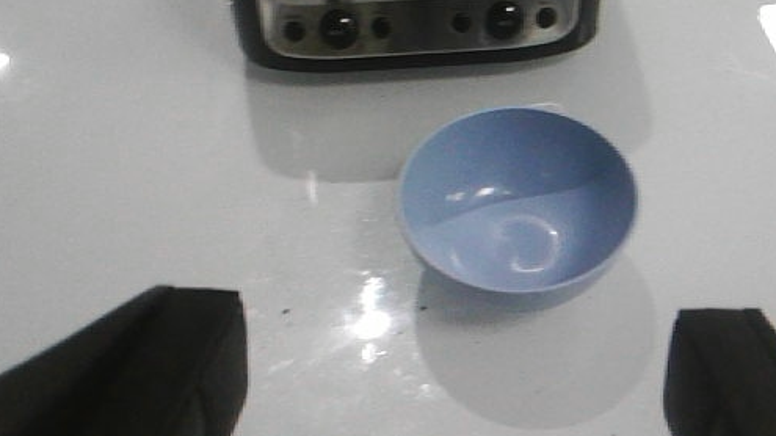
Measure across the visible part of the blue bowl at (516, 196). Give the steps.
True span ≈ 13.1 cm
Edges: (400, 203), (635, 203)
Span in pixels = 635 - 400 = 235 px
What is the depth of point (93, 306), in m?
0.443
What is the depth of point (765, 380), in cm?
9.3
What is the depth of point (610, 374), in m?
0.411
